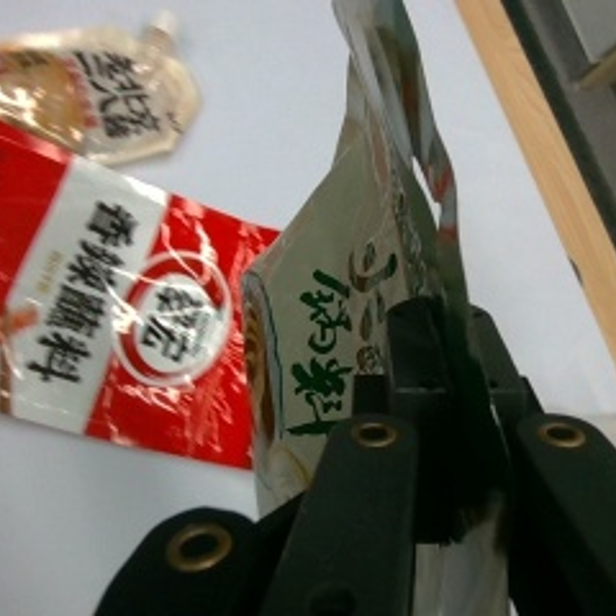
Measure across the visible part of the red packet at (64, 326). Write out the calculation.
Real span: about 15.2 cm
Endpoints: (37, 422), (108, 170)
Span in the image = sqrt((108 - 37)^2 + (422 - 170)^2) = 262 px
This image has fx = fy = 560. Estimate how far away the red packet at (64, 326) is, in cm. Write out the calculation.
Distance = focal length * real span / span in the image = 560 * 15.2 / 262 = 32.5 cm
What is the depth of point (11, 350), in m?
0.290
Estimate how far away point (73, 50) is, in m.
0.346
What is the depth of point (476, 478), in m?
0.076
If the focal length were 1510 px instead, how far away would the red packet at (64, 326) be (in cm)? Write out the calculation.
Distance = focal length * real span / span in the image = 1510 * 15.2 / 262 = 87.6 cm
